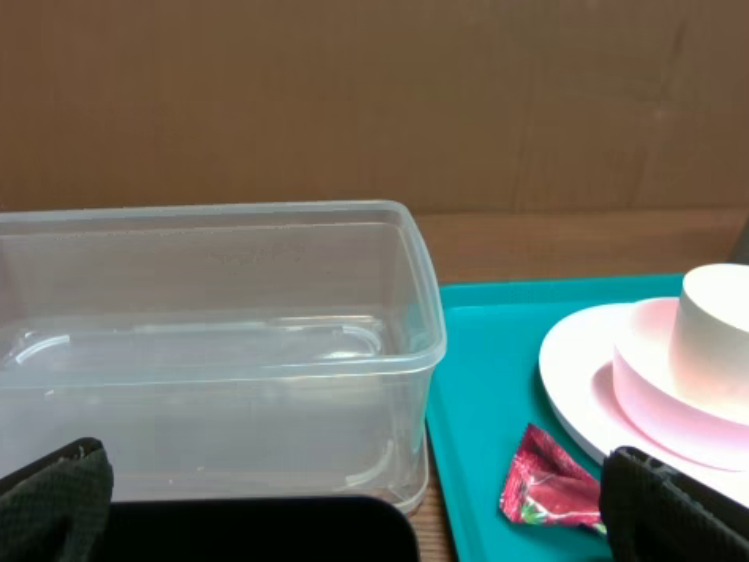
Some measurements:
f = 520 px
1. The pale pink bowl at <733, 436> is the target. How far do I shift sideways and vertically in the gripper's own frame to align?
It's 0.191 meters right and 0.109 meters down.
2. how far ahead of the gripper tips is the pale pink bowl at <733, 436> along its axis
Estimated 0.127 meters.
